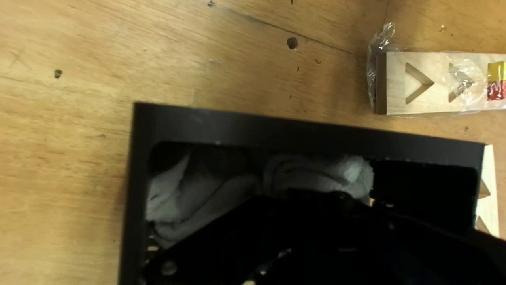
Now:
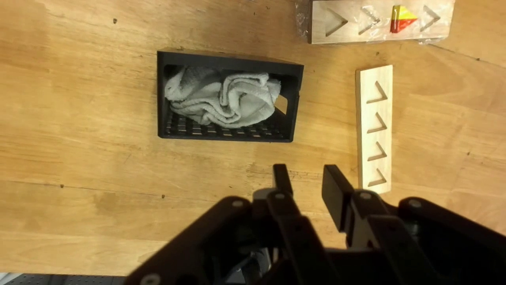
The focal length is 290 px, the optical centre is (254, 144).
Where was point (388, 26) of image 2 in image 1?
[486, 90]
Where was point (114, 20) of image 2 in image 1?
[57, 73]
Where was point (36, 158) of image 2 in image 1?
out of view
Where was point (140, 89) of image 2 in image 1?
[94, 196]
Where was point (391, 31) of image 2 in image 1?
[490, 97]
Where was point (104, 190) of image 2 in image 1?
out of view
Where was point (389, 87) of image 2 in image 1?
[491, 178]
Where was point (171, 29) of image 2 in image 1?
[163, 90]
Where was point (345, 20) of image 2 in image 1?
[430, 81]
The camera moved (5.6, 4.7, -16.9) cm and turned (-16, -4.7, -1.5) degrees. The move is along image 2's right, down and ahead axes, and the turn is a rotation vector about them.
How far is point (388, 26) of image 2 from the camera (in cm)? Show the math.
In image 1: (486, 90)
Lens distortion: small
With the camera's turn undone = (486, 90) rotated by (16, 4.7, 1.5) degrees = (558, -1)
Parallax in x = 558 − 388 = 170 px
Pixels from centre = 558 − 254 = 304 px
Depth = (focal length × move right − pixels from centre × move ahead) ÷ parallax = (290 × 5.6 − 304 × (-16.9)) ÷ 170 = (1624 − (-5137.6)) ÷ 170 = 6761.6 ÷ 170 = 39.8 cm
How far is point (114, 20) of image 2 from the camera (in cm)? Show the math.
In image 1: (57, 73)
Lens distortion: small
With the camera's turn undone = (57, 73) rotated by (16, 4.7, 1.5) degrees = (73, -20)
Parallax in x = 73 − 114 = -41 px
Pixels from centre = 73 − 254 = -181 px
Depth = (focal length × move right − pixels from centre × move ahead) ÷ parallax = (290 × 5.6 − (-181) × (-16.9)) ÷ (-41) = (1624 − 3058.9) ÷ (-41) = -1434.9 ÷ (-41) = 35.0 cm
